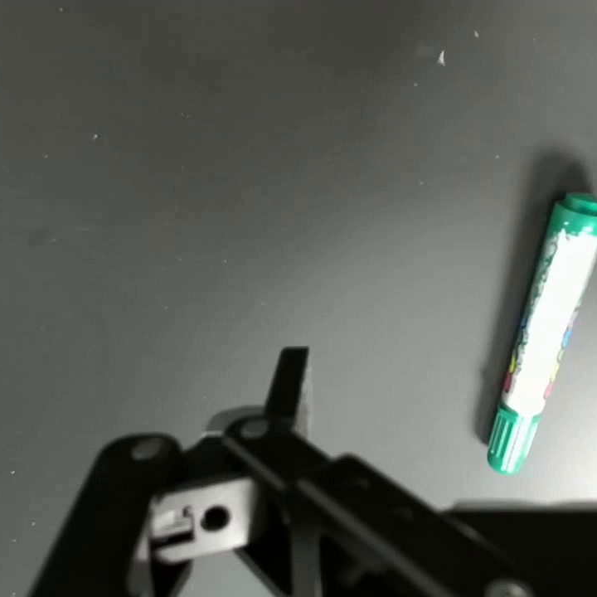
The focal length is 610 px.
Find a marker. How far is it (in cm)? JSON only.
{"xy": [550, 319], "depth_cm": 22.3}
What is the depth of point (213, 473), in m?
0.11
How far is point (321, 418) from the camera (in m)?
0.27
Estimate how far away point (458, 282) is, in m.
0.24
